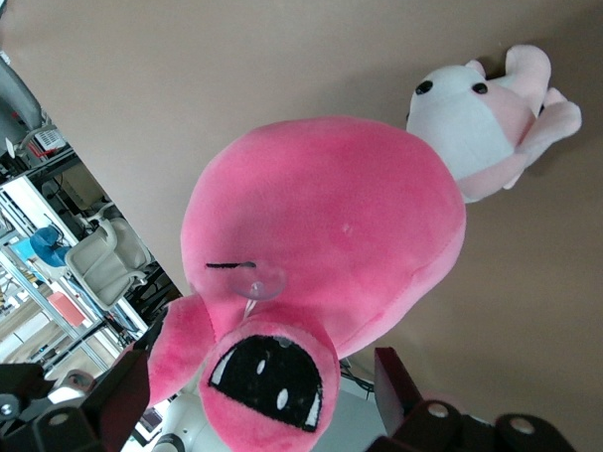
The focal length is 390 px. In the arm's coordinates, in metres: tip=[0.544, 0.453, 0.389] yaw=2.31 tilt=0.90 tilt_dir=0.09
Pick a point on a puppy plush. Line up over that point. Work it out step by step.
Puppy plush: pixel (479, 124)
Spot straight below the gripper: (262, 355)
Error right in the picture ≈ 0.018 m
Error up in the picture ≈ 0.000 m
Picture right, in the arm's axes = (cos(yaw), sin(yaw)) = (cos(2.31), sin(2.31)) = (-0.674, 0.739)
Picture up, in the arm's axes = (-sin(yaw), cos(yaw)) = (-0.739, -0.674)
Move = error right × picture right + error up × picture up = 0.018 × (-0.674, 0.739) + 0.000 × (-0.739, -0.674) = (-0.012, 0.013) m
Target = tip + move = (0.544, 0.453) + (-0.012, 0.013) = (0.532, 0.466) m
Distance to move = √((-0.012)² + 0.013²) = 0.018 m
Lined up already (within 0.02 m)? 0.018 < 0.02, so yes
